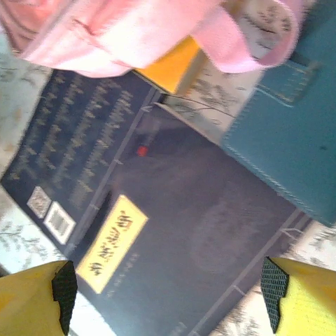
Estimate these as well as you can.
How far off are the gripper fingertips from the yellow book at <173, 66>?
14.3 centimetres in a straight line.
